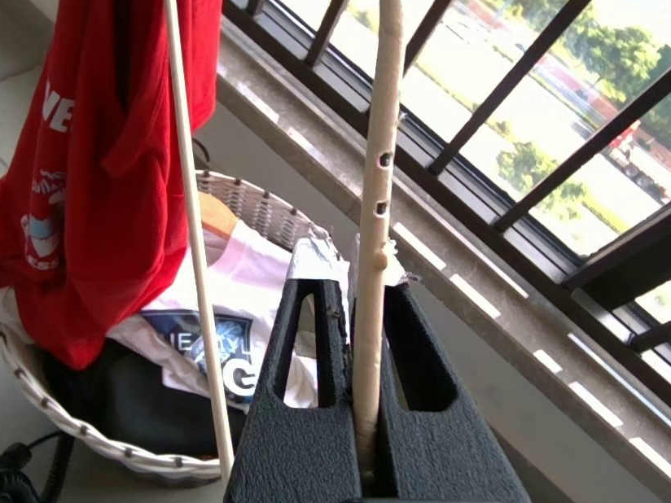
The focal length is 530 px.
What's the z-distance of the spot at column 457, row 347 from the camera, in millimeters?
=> It's 869 mm away.
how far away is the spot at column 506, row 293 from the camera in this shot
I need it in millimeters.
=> The spot at column 506, row 293 sits about 835 mm away.
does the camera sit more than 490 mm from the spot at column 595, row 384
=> Yep.
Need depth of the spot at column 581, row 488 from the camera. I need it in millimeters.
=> Somewhere near 892 mm.
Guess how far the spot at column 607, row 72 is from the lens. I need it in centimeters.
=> Approximately 65.2 cm.
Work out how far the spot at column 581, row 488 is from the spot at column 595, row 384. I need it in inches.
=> It comes to 8.1 in.
